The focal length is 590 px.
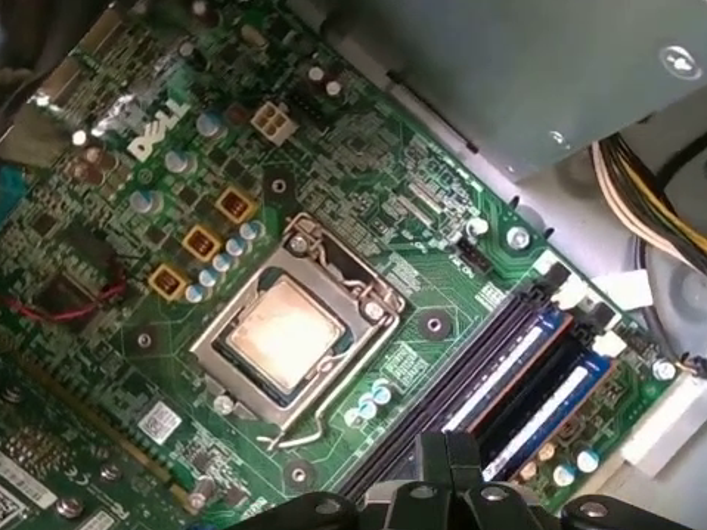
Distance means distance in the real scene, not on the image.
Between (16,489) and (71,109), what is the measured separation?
0.129m

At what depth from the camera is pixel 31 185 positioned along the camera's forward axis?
220mm

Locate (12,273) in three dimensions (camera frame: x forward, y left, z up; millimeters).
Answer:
(222, 124, -3)

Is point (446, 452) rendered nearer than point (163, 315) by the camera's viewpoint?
Yes

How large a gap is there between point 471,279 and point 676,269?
0.081m

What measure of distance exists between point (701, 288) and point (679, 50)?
16.8 centimetres

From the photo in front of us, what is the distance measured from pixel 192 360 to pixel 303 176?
3.10 inches

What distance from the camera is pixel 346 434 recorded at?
215mm

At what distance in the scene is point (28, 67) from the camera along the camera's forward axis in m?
0.160

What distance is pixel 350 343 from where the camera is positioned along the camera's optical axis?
0.209 m

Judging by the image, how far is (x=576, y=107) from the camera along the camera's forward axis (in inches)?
4.66

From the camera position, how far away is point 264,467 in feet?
0.714

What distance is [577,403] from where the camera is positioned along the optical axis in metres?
0.184

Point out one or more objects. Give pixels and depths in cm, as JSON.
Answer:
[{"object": "motherboard", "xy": [412, 210], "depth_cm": 21.0}, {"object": "CPU socket", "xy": [287, 329], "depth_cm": 20.9}]

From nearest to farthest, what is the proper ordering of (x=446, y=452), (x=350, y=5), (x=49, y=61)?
(x=446, y=452) < (x=49, y=61) < (x=350, y=5)

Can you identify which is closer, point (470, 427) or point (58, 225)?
point (470, 427)

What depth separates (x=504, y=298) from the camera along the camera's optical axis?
20.6 cm

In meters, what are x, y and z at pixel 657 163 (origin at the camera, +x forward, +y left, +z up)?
(0.211, -0.114, 0.038)
